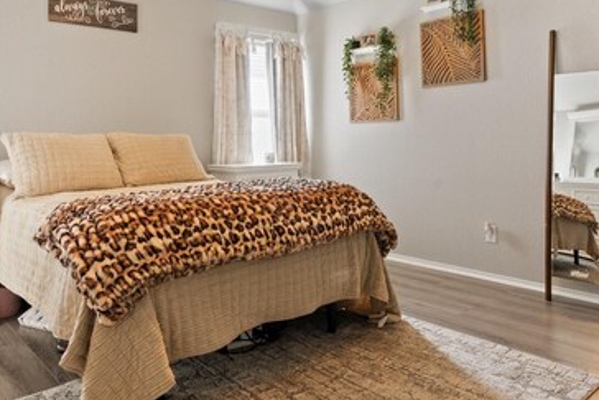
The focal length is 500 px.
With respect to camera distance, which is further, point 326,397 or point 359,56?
point 359,56

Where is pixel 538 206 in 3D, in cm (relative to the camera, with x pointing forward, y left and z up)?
(349, -163, -4)

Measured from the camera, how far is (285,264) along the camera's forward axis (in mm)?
2334

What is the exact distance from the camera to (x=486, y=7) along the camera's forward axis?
11.9ft

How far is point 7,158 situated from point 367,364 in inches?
103

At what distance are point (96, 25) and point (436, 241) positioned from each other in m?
3.11

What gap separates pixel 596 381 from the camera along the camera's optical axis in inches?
86.8

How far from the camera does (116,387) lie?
176 centimetres

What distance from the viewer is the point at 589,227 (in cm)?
322

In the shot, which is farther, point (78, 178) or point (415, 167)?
point (415, 167)

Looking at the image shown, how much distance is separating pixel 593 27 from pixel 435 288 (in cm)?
197

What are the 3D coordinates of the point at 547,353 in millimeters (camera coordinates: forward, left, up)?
(2517, -1194, -733)

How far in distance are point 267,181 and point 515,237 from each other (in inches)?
76.4

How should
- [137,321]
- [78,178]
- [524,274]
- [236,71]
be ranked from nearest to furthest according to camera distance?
[137,321], [78,178], [524,274], [236,71]

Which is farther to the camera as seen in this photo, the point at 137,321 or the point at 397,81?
the point at 397,81

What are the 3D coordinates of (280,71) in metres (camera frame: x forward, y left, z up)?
(4.75, 0.19, 1.24)

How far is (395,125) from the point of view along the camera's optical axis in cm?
429

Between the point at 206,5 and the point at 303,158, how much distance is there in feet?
5.55

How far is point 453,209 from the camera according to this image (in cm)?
396

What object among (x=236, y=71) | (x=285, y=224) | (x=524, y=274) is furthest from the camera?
(x=236, y=71)

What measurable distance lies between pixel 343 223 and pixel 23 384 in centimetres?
159

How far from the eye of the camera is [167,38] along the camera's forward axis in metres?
4.02

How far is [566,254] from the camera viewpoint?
11.0 ft
